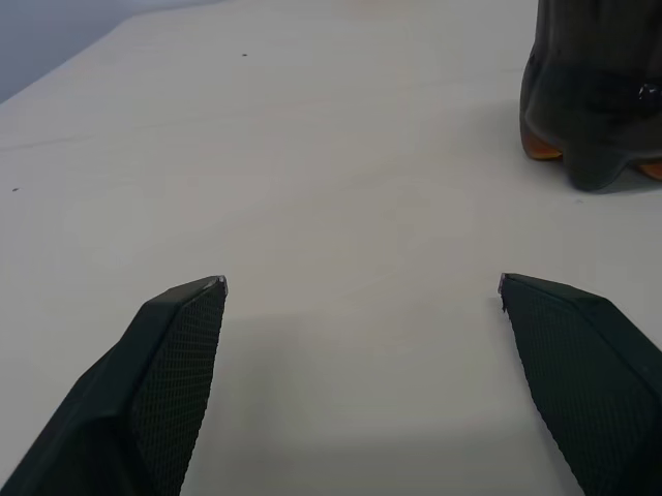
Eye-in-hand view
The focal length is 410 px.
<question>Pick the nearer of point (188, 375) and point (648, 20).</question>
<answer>Point (188, 375).</answer>
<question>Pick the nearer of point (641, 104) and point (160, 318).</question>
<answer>Point (160, 318).</answer>
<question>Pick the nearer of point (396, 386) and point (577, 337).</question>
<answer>Point (577, 337).</answer>
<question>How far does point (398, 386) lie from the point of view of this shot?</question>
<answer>9.9 centimeters.</answer>
